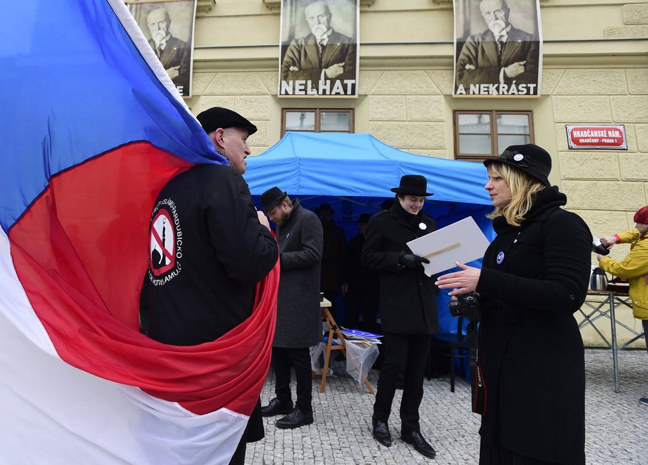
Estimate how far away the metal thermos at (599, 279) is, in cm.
464.5
